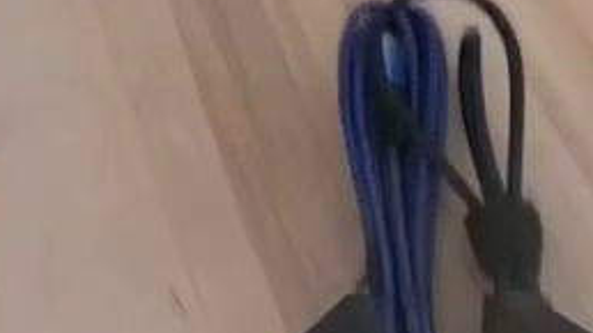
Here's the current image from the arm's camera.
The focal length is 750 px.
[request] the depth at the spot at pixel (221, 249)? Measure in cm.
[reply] 19.9 centimetres
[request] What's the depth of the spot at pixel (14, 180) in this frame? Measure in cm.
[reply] 21.7 centimetres
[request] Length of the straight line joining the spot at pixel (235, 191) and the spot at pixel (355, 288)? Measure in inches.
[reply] 1.7 inches
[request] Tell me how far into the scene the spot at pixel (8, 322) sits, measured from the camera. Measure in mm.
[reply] 202 millimetres
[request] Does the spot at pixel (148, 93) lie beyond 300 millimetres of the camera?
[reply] No
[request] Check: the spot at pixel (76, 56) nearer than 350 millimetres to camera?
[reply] Yes
